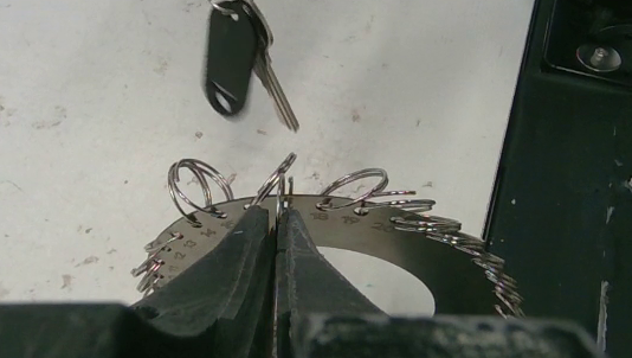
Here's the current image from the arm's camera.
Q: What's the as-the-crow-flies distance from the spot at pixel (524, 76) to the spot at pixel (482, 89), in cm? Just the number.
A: 3.5
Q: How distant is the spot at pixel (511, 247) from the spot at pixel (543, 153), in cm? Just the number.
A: 7.5
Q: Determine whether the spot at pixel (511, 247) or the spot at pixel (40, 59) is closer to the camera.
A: spot at pixel (511, 247)
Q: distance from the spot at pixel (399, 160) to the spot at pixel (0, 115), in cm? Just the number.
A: 28.8
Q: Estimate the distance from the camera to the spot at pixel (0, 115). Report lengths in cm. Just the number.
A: 36.1
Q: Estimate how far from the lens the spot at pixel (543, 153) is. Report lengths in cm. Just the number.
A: 33.7
